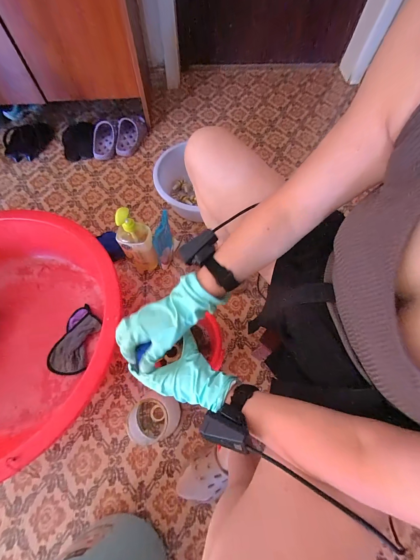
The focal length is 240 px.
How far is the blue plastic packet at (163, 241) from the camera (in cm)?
80.5
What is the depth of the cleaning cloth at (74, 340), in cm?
72.5
